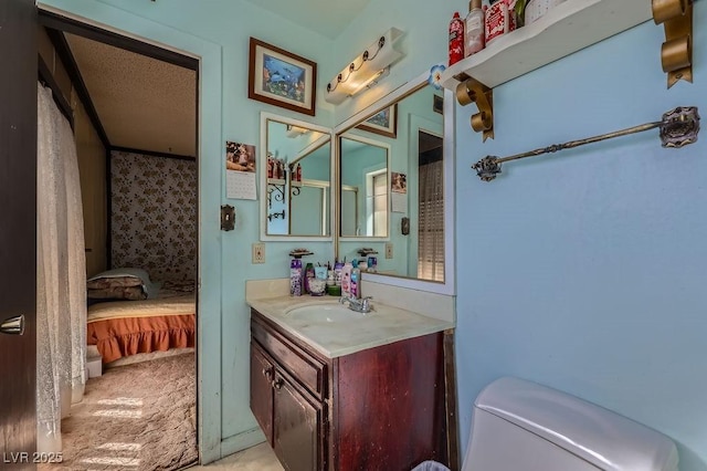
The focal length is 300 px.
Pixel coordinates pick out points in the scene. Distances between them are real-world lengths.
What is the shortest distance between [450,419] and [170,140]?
15.4 feet

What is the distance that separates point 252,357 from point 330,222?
36.8 inches

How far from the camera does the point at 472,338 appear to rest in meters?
1.15

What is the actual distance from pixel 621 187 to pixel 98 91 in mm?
3911

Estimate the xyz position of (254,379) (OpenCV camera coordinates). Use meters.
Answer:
(-0.52, 0.76, 1.58)

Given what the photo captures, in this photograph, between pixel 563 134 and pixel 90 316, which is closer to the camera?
pixel 563 134

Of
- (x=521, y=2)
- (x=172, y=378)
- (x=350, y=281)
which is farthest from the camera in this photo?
(x=172, y=378)

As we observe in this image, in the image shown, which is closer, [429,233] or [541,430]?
[541,430]

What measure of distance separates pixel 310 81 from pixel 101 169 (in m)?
3.73

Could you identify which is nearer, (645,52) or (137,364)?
(645,52)

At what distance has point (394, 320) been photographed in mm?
1260

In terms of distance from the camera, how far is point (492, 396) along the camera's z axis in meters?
0.92

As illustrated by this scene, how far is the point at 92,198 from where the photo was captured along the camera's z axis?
3379mm

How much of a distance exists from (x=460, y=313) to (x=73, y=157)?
8.69 ft

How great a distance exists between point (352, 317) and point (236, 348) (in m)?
0.73

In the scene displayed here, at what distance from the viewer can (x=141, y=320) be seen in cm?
272

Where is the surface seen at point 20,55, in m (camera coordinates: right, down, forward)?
(-0.97, -0.52, 0.87)

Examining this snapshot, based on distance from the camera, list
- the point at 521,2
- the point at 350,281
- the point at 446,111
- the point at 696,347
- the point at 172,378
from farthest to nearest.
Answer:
the point at 172,378
the point at 350,281
the point at 446,111
the point at 521,2
the point at 696,347

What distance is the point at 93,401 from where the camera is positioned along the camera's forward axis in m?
2.12

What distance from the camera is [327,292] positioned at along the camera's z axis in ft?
5.97

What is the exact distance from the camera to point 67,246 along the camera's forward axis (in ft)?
6.29

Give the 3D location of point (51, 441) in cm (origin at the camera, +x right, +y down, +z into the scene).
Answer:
(-157, 107, 155)

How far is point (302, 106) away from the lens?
1866mm
